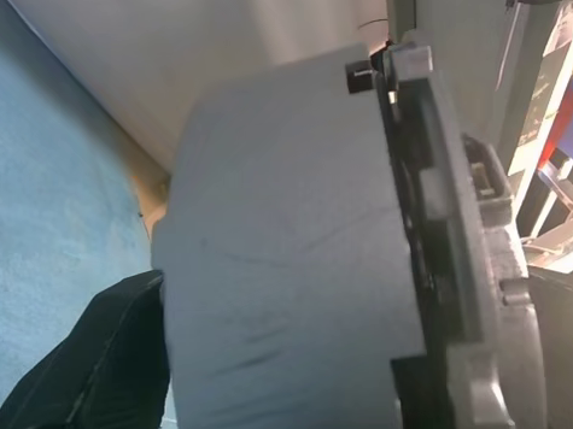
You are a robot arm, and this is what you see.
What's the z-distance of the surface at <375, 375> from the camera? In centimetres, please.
6.0
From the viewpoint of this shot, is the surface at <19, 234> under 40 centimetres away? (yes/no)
Yes.
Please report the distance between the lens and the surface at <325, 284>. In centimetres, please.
6.4
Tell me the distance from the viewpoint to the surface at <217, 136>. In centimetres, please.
8.2
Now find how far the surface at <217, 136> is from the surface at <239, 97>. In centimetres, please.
1.0
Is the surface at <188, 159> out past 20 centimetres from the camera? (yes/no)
No.
